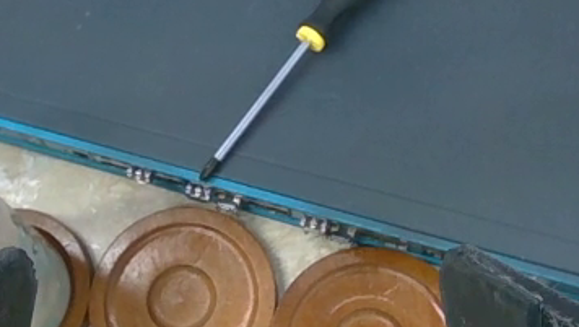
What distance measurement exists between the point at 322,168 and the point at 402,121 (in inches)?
1.99

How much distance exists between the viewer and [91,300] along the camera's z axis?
0.404 meters

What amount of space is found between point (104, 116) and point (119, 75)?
1.09 inches

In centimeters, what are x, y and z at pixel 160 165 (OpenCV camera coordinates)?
(-7.3, 0.1, 39.5)

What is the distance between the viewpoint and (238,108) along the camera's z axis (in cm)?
40.4

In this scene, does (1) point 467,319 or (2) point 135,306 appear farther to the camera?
(2) point 135,306

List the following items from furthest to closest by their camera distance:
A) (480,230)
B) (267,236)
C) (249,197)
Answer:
(267,236), (249,197), (480,230)

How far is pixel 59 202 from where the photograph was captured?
1.450 feet

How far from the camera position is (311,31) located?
0.398 m

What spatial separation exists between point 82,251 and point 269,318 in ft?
0.401

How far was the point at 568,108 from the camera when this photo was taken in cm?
38.2

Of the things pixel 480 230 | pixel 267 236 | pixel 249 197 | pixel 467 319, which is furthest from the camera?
pixel 267 236

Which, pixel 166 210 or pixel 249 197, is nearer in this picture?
pixel 249 197

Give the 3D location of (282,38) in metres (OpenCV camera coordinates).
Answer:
(-0.005, -0.073, 0.418)

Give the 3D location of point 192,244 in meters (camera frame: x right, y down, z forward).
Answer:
(-0.057, 0.048, 0.410)

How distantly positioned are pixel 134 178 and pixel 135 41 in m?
0.085

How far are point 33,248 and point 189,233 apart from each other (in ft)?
0.302

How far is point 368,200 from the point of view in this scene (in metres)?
0.374

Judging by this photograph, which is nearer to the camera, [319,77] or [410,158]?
[410,158]

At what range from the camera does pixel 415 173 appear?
0.377 meters

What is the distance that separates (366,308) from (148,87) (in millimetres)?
179

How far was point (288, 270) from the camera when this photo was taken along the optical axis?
1.339 feet

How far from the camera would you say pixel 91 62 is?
0.428 meters
